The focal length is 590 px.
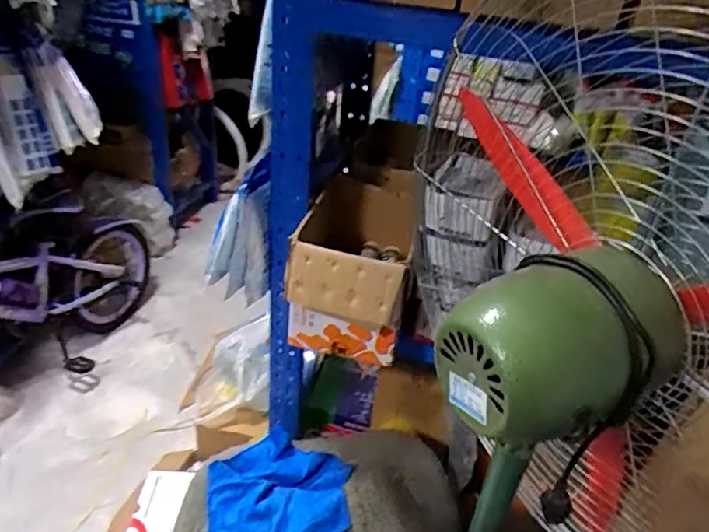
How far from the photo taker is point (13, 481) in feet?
5.256

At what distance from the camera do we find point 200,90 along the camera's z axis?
7.372ft

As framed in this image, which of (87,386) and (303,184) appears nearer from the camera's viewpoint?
(303,184)

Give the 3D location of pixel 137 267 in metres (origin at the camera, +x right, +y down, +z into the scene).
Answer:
(-0.899, 0.005, 2.430)

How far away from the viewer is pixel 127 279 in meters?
1.972

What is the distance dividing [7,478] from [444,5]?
163.0 centimetres

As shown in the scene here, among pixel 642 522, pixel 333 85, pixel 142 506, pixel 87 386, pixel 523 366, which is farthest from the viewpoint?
pixel 87 386

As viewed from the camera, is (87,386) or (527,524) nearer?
(527,524)

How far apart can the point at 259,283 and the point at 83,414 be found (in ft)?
3.289

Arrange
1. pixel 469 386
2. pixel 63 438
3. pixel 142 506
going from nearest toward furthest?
1. pixel 469 386
2. pixel 142 506
3. pixel 63 438

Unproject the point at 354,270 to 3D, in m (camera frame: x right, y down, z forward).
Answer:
(0.001, 0.007, 0.935)

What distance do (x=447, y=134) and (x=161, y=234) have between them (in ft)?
4.369

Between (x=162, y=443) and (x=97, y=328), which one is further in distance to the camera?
(x=97, y=328)

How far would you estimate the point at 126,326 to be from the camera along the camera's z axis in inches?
82.96

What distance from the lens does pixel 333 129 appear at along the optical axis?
132.5 cm

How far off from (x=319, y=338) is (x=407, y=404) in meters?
0.361

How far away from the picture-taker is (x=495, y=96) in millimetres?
1803

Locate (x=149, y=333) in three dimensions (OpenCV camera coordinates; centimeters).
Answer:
(-73.6, 24.1, 210.2)

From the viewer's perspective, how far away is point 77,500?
1.606 meters

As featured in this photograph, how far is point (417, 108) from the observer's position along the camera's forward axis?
185.7 centimetres

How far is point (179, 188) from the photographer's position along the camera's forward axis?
2.392 metres

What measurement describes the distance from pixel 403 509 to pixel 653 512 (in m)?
0.458

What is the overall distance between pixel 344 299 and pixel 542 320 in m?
0.530
